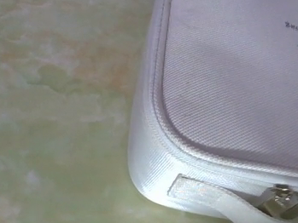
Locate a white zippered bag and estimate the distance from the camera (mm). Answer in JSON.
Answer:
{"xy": [288, 88], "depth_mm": 226}

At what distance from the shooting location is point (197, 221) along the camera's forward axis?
253mm

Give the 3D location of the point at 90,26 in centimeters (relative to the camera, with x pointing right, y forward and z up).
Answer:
(-6.0, 35.1, 8.8)

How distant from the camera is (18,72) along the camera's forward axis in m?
0.301

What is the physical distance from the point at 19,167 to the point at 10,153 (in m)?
0.014

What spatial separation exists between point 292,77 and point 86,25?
0.214 meters

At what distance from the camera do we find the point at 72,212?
0.239 meters

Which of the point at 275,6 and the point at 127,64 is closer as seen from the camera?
the point at 275,6

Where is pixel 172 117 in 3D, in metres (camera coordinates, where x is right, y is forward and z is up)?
(0.013, 0.191, -0.004)

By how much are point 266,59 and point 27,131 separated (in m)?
0.190

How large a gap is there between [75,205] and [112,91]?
0.111 m

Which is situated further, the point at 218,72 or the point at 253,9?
the point at 253,9

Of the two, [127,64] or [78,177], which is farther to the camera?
[127,64]

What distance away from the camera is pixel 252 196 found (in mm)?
200

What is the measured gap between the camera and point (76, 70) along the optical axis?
315 mm

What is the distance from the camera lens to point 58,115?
0.283 m

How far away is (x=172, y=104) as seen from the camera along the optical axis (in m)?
0.197

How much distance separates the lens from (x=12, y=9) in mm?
344
